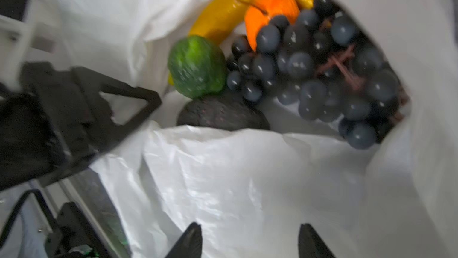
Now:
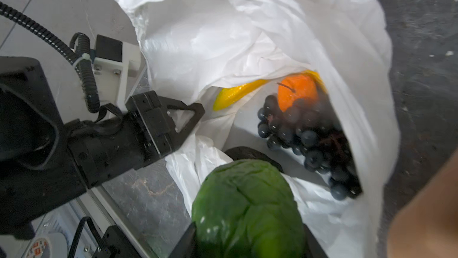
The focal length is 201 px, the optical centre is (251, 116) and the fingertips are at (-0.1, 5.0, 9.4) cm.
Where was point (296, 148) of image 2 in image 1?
[283, 94]
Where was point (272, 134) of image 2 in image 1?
[247, 81]
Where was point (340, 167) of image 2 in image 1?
[357, 97]
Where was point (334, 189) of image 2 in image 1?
[351, 134]
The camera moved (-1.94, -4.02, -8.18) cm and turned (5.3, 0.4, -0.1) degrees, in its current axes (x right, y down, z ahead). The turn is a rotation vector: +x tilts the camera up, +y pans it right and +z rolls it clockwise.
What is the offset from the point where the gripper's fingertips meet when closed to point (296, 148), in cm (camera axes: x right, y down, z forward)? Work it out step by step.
Match in image 1: (283, 94)
Lens distortion: small, but non-square pixels can throw off triangulation
Depth by eye: about 24.1 cm
Right of the camera: about 5.5 cm
Down from the camera: about 3.5 cm
From the fingertips = (right, down, depth) - fingertips = (5.5, 3.5, 24.1) - (-0.1, 5.0, 9.4) = (5.6, -1.5, 14.7) cm
Between the fingers? no
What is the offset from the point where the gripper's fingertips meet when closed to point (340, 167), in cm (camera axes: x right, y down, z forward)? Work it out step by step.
Match in image 1: (357, 97)
Lens distortion: small, but non-square pixels can throw off triangulation
Depth by eye: about 21.1 cm
Right of the camera: about 9.4 cm
Down from the camera: about 5.0 cm
From the fingertips = (right, down, depth) - fingertips = (9.4, 5.0, 21.1) - (-0.1, 5.0, 9.4) = (9.5, 0.0, 11.7) cm
Between the fingers? no
